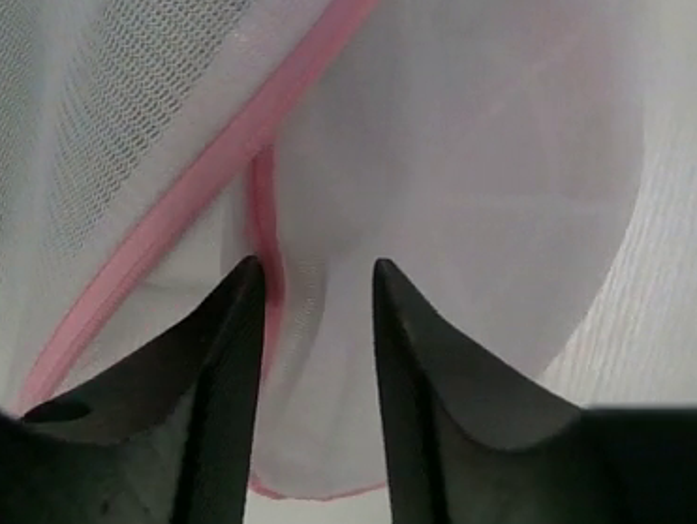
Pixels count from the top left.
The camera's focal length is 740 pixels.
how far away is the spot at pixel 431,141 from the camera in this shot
It's about 205 millimeters away.
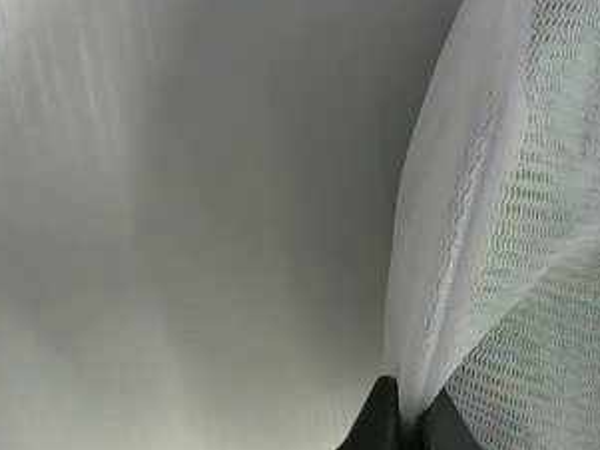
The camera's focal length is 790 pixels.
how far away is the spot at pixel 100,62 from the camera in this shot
It's about 160 millimeters away.
